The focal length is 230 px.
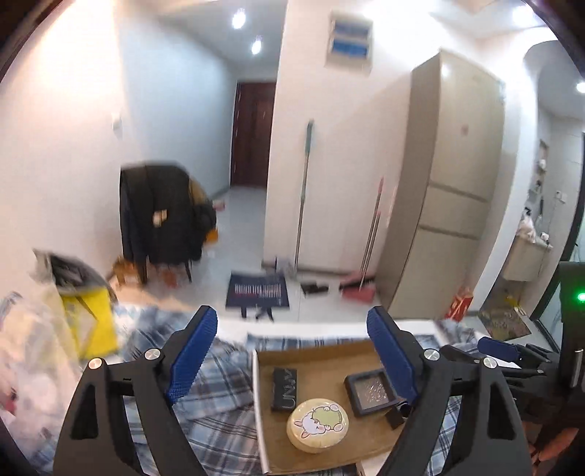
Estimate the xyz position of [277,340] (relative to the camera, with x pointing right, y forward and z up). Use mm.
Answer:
(-26, 365, -160)

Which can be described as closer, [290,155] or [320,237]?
[290,155]

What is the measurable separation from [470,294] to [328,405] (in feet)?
5.647

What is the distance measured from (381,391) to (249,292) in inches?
54.15

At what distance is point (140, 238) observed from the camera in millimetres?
1171

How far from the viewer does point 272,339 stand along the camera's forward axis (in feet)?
1.205

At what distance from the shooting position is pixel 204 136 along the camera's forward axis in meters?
2.767

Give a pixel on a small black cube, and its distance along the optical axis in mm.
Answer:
[394,417], 218 mm

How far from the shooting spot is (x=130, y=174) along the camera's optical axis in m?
1.012

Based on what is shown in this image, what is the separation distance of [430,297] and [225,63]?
13.722ft

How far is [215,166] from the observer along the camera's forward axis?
11.164 ft

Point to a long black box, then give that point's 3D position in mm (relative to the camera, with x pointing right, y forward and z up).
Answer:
(284,388), at (-10, 262, -191)

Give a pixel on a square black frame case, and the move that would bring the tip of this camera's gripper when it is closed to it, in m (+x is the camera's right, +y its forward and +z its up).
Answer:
(370, 392), offset (0.118, 0.143, -0.184)

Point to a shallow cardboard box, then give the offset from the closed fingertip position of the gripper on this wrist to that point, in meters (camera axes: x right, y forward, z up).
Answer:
(310,355), offset (0.029, 0.184, -0.130)

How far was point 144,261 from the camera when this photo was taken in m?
1.270

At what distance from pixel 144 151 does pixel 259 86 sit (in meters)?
2.771

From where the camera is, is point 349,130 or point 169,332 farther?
point 349,130

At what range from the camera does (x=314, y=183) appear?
4.997 ft

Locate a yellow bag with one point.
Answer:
[86,315]

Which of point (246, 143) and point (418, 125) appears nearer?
point (418, 125)

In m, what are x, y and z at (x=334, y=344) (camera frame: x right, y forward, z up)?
(0.064, 0.314, -0.147)

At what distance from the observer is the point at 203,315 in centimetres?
10.1
